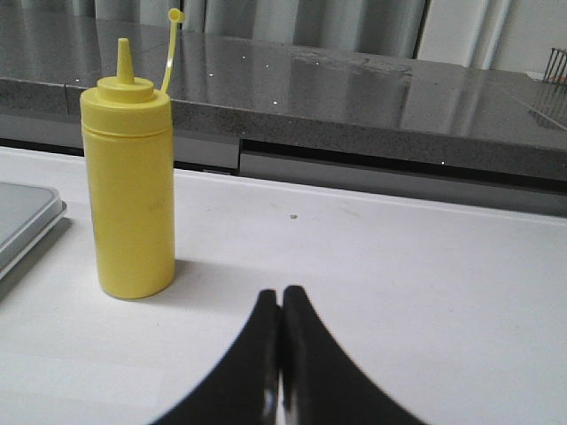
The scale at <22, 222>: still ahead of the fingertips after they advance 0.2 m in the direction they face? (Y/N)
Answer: Y
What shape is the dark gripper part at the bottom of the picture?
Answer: Pointed, narrowing towards the top
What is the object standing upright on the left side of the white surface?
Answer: It is a yellow squeeze bottle with a pointed nozzle.
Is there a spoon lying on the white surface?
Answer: No, there isn't.
